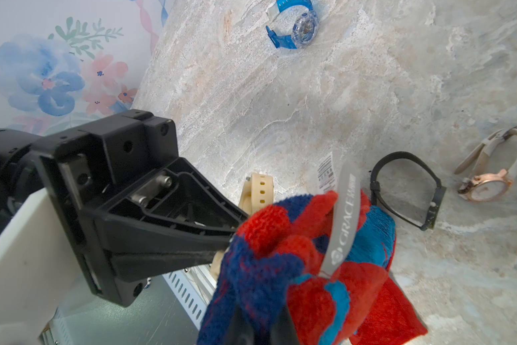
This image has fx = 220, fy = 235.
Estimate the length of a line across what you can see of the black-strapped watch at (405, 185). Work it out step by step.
Real size: about 7.4 cm
Edge pixels: (372, 168), (440, 204)
Apparent size = sqrt((440 - 372)^2 + (204 - 168)^2) = 77 px
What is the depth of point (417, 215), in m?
0.24
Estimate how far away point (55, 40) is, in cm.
45.2
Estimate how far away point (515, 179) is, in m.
0.20
